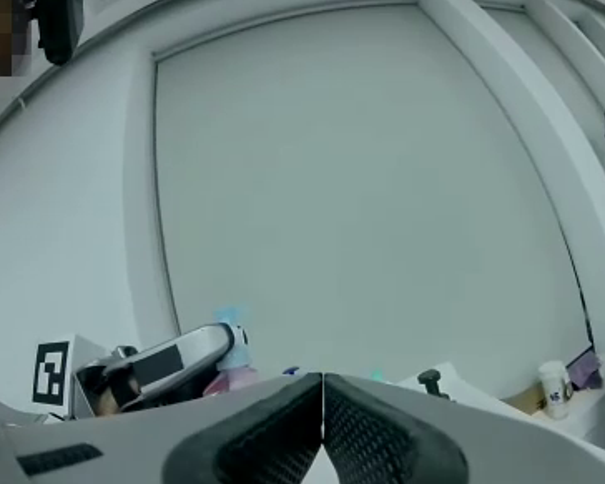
How far from the camera would you say point (509,202) is? Report lengths in m.
0.767 metres.

Distance from camera: which is greater, point (368,64) or point (549,270)?
Point (368,64).

Depth-wise, which is further back, point (471,178) or point (479,330)?
Point (471,178).

Tell me the distance from the camera to point (195,237). Report lengths in m.
0.858 metres.

Is it more than 0.5 metres from the camera to point (112,150)? (yes/no)
Yes.

Judging from the image, how far is point (112,150) from point (479,330)? Report lengths in m.
1.426 metres.

